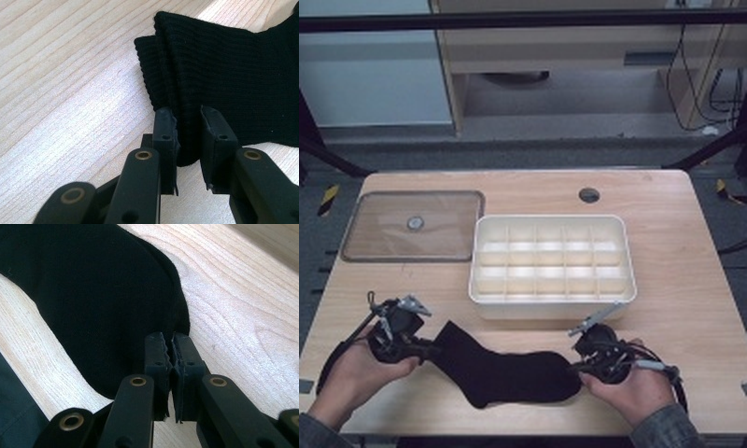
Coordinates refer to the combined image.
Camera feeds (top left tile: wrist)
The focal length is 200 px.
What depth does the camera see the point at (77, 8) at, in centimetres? Close to 14.6 cm.
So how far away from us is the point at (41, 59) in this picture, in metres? It's 0.140 m away.
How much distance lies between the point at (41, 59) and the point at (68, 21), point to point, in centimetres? Best guess: 3.2 cm.
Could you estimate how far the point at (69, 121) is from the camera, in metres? Estimated at 0.136 m.
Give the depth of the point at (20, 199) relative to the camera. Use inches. Its depth is about 5.1 in.
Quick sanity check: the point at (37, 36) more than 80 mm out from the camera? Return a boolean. true
